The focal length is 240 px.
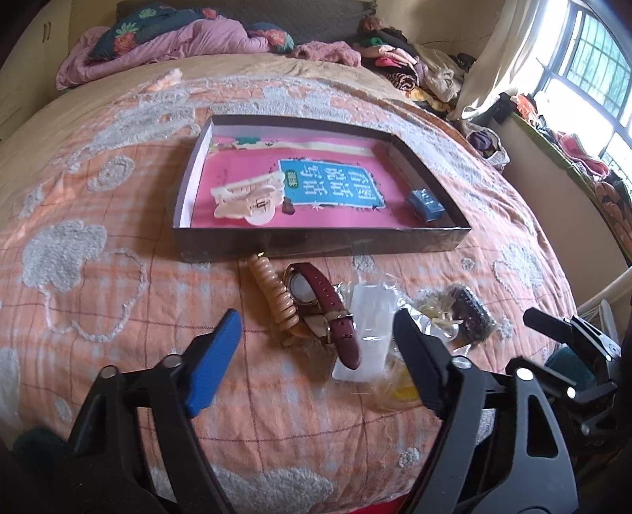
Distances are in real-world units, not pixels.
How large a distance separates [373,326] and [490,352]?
0.16 metres

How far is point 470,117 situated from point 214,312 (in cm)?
191.8

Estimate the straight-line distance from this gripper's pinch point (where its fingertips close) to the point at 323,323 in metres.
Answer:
0.04

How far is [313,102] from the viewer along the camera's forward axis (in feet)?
1.64

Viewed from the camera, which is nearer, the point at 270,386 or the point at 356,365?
the point at 356,365

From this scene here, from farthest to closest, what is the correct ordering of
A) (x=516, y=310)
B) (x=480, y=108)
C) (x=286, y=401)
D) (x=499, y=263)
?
(x=480, y=108)
(x=499, y=263)
(x=516, y=310)
(x=286, y=401)

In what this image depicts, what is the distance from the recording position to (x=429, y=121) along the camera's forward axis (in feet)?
2.10

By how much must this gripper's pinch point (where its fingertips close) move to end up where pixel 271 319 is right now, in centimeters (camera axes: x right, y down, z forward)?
(-3.2, 1.5, 4.4)

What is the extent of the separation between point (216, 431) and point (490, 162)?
1705 millimetres

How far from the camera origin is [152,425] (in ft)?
0.34

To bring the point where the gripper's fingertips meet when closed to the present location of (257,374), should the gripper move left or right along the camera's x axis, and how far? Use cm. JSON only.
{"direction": "left", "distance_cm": 3.9}

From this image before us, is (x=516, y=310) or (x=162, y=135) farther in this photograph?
(x=162, y=135)

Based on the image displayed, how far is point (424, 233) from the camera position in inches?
8.68

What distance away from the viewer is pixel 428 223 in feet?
0.92

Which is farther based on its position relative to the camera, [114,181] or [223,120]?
[223,120]

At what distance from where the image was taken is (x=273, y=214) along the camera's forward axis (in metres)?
0.23

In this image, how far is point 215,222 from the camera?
212 mm

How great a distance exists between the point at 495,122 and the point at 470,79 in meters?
0.41

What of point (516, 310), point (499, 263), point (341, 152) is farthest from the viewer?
point (341, 152)

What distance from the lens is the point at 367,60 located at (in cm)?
130.6

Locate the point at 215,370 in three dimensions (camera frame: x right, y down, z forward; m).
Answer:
(-0.037, 0.044, 0.078)

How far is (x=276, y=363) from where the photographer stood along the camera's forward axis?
0.514 feet

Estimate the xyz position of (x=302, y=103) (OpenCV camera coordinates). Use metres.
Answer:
(-0.029, -0.335, 0.478)

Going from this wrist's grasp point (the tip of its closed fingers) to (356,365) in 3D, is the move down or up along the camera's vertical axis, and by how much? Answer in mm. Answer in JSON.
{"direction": "down", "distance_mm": 25}

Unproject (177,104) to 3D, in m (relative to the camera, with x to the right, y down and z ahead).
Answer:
(-0.286, -0.307, 0.378)

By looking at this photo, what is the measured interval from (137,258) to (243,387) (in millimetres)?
137

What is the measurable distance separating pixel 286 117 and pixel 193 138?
140 mm
